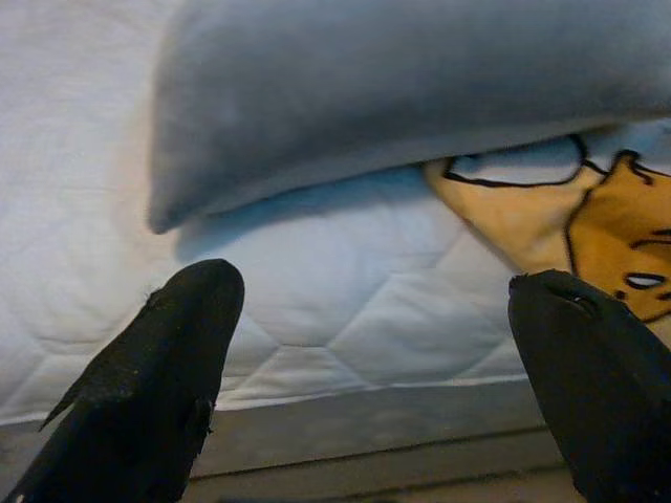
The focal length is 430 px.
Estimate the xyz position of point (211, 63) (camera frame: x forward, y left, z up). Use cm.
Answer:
(27.5, 8.3, 12.1)

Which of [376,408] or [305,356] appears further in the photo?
[376,408]

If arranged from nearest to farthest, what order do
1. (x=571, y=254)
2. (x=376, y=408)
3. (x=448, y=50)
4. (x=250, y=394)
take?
(x=448, y=50) → (x=571, y=254) → (x=250, y=394) → (x=376, y=408)

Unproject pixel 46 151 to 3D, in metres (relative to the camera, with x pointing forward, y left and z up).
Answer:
(0.468, 0.320, 0.109)

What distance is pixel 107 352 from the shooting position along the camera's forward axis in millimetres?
66

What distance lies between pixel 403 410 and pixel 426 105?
293 mm

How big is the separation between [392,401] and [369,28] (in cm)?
31.4

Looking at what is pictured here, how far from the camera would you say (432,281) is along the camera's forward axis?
0.339 meters

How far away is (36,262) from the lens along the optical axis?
0.373 metres

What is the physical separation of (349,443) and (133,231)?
337 millimetres

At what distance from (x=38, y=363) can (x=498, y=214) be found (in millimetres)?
385

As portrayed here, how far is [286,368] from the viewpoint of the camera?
35.2 centimetres

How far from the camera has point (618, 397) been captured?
66 mm

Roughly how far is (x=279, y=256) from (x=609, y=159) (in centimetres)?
26.0

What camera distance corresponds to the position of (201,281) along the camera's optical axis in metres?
0.086

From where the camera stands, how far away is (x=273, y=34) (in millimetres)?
268

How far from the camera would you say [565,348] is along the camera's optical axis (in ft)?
0.260

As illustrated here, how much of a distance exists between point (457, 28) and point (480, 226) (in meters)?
0.140

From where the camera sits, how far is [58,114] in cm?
51.5

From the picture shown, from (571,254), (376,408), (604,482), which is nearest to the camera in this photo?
(604,482)

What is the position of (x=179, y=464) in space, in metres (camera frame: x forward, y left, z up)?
(0.068, 0.025, -0.034)

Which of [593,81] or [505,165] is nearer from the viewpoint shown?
[593,81]

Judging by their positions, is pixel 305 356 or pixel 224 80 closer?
pixel 224 80
